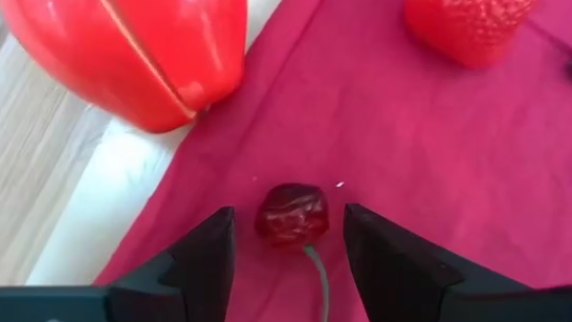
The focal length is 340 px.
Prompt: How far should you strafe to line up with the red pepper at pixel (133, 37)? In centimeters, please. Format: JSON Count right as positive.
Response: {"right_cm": -3.7}

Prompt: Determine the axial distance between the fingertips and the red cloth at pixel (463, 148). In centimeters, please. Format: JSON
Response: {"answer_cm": 2.4}

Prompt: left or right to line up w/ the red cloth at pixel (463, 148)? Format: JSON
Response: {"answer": "right"}

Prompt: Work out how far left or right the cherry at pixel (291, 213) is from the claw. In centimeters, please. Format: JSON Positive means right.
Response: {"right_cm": 0.1}

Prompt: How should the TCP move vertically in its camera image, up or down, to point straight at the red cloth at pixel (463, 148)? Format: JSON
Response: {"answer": "up"}

